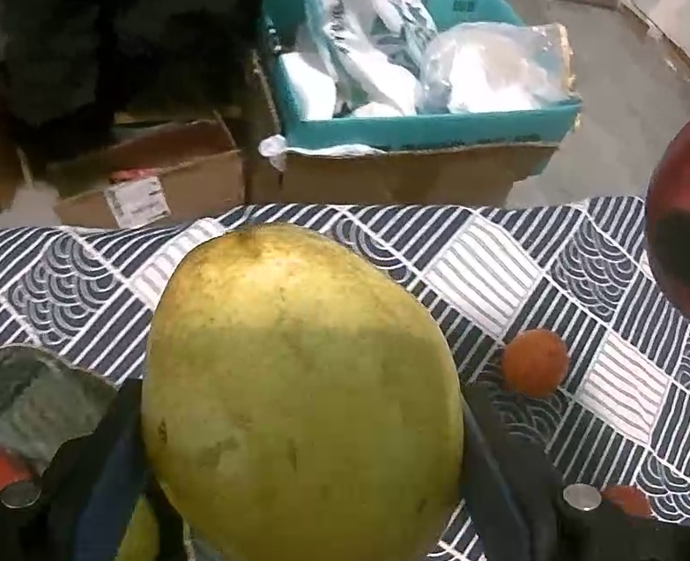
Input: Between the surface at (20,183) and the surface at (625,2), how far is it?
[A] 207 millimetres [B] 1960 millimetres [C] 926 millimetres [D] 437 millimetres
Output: [B]
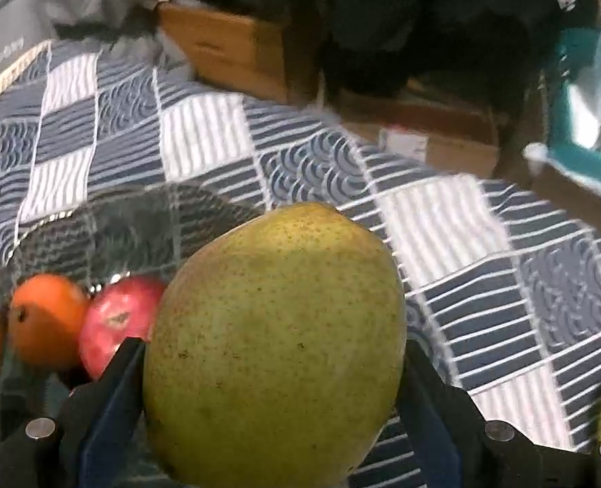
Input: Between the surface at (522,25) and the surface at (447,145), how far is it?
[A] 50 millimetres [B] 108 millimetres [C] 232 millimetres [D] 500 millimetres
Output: [C]
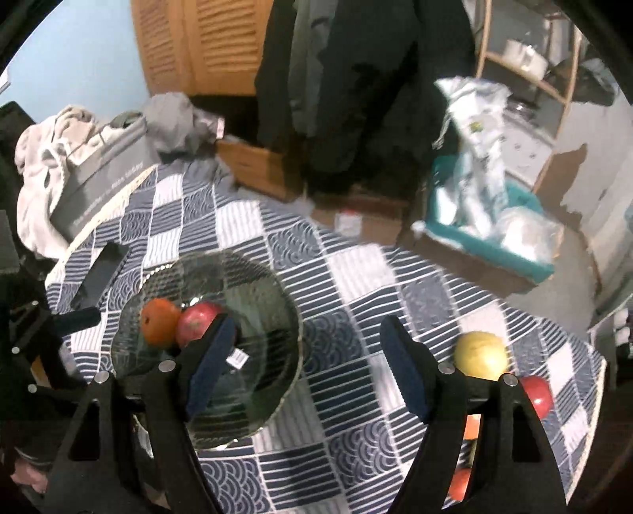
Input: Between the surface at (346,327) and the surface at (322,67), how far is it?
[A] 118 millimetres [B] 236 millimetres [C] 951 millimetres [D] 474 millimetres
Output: [D]
